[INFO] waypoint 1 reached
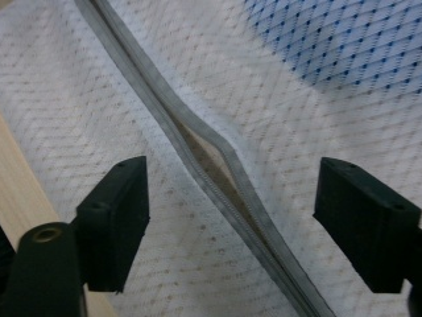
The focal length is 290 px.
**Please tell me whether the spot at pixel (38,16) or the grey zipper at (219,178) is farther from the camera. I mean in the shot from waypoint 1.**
The spot at pixel (38,16).

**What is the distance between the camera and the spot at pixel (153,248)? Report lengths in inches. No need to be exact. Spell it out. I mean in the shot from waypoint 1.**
Five inches.

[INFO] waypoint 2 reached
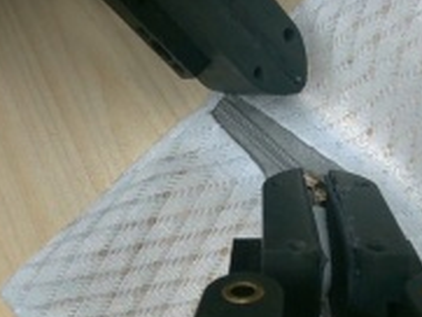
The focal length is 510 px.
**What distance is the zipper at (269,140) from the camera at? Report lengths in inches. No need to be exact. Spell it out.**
Five inches.

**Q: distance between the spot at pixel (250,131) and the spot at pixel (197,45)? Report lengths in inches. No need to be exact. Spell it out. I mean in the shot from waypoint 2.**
One inch.

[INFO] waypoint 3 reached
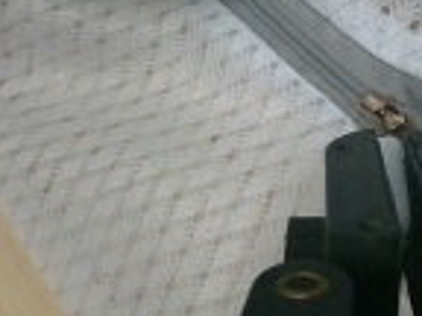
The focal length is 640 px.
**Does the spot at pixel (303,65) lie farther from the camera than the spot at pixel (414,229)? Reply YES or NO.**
YES.

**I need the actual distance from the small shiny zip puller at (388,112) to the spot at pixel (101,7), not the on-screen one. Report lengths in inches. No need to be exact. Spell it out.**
Three inches.

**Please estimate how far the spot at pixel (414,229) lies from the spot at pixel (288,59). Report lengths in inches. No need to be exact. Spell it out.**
Two inches.

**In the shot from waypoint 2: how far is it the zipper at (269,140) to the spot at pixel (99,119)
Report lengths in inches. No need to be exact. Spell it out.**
Two inches.

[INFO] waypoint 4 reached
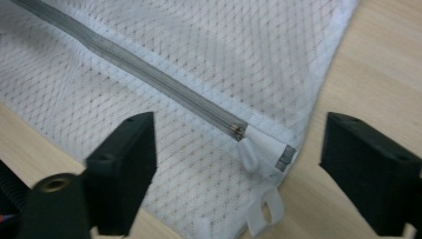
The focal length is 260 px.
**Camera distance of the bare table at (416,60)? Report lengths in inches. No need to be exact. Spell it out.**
Six inches.

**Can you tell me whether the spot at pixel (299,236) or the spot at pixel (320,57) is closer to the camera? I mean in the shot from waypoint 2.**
The spot at pixel (299,236).

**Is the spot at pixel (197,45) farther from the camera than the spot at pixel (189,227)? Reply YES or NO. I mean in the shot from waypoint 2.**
NO.

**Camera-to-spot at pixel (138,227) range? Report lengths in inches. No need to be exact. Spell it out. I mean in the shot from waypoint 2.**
Five inches.

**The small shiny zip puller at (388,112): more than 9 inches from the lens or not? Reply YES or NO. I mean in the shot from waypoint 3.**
NO.

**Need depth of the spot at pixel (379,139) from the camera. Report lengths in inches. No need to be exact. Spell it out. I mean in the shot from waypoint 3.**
Four inches.

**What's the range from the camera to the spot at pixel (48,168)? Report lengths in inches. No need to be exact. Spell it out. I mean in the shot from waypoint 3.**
Six inches.

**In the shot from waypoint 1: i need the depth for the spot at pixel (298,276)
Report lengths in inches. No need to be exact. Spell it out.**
Five inches.

